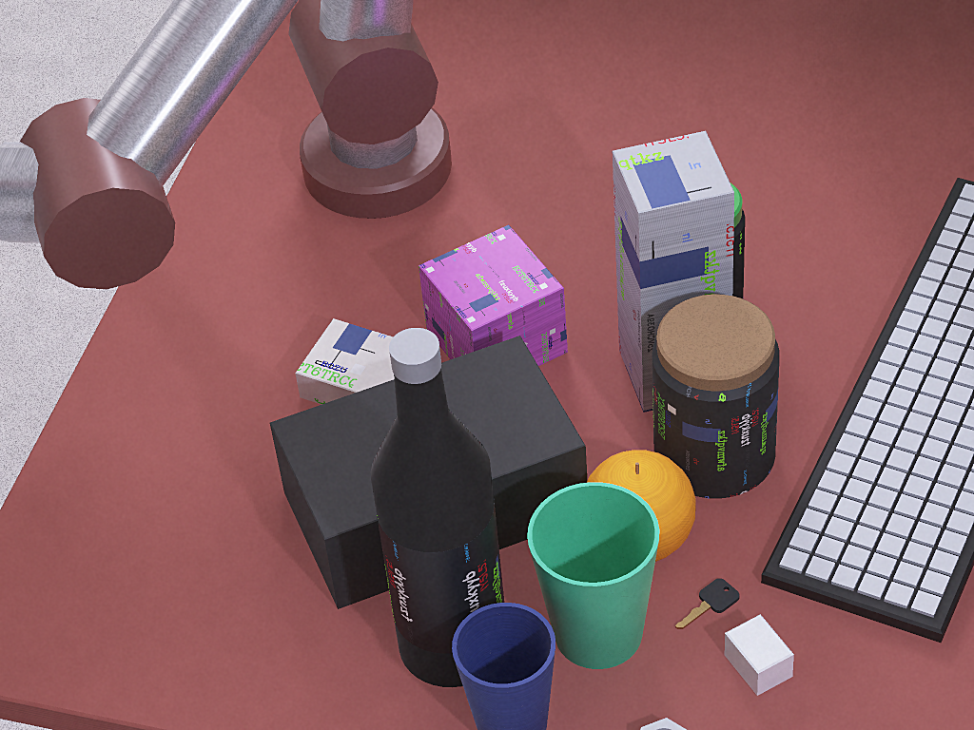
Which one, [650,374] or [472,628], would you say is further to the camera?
[650,374]

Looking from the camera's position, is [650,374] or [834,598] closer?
[834,598]

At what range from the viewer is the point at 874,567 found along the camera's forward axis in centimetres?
156.9

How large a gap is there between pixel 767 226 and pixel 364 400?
398 mm

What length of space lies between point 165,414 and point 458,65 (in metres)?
0.451

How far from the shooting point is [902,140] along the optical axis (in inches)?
74.17

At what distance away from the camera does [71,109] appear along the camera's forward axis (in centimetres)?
163.6

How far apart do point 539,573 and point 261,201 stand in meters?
0.532

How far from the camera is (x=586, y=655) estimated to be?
1.534 metres

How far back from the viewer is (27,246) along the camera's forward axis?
2763 mm

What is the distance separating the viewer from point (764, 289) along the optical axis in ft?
5.837

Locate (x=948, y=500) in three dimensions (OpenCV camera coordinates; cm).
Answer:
(32.6, 9.6, 160.4)

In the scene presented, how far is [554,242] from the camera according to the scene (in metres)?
1.830

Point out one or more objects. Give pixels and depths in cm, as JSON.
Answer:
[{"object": "bottle", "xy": [433, 514], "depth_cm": 140.8}]

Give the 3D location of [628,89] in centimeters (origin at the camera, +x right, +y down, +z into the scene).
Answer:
(12.1, -23.6, 195.0)

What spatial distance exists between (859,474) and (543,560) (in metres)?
0.256

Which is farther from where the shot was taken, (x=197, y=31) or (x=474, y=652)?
(x=197, y=31)

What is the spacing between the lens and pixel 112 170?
62.65 inches
